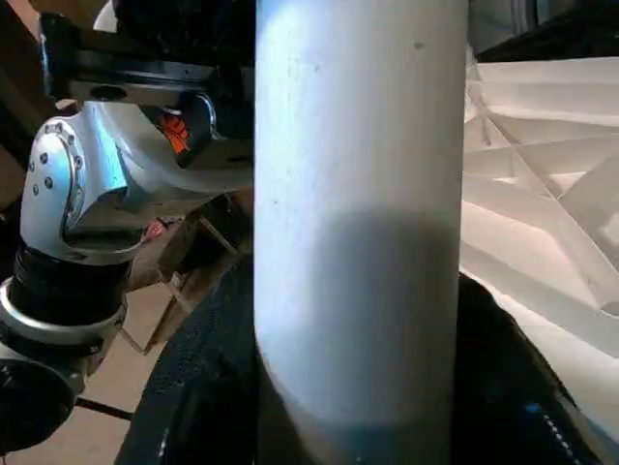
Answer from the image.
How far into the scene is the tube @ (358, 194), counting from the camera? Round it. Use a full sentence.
The tube @ (358, 194) sits 6 cm from the camera.

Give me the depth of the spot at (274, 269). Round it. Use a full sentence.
Judging by eye, the spot at (274, 269) is 7 cm from the camera.

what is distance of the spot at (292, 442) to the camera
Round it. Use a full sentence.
In this image, the depth of the spot at (292, 442) is roughly 7 cm.

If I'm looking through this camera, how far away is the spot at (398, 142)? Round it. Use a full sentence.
The range from the camera to the spot at (398, 142) is 6 cm.

